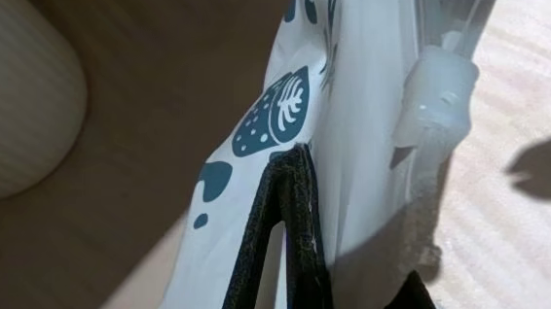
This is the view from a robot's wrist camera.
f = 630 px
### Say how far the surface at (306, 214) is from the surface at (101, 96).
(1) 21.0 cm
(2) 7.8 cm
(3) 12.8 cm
1

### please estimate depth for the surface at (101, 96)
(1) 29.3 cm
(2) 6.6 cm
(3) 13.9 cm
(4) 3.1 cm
1

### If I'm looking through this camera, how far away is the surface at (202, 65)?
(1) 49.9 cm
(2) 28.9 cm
2

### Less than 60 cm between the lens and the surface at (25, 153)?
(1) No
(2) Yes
2

